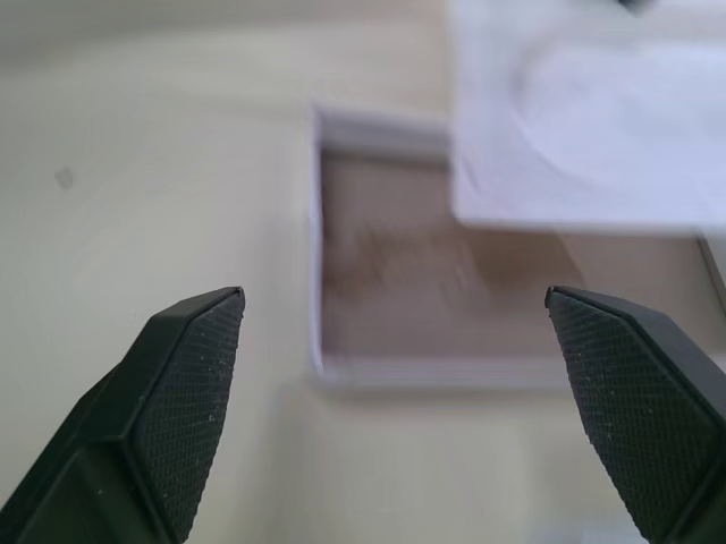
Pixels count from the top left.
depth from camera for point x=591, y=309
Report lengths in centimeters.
8.3 centimeters

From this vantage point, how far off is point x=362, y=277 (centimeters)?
16.2 centimeters

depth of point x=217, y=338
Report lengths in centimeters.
8.4 centimeters

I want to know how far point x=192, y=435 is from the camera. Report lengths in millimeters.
71 millimeters

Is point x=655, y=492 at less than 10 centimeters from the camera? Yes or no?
Yes

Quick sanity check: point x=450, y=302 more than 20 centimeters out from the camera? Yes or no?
No

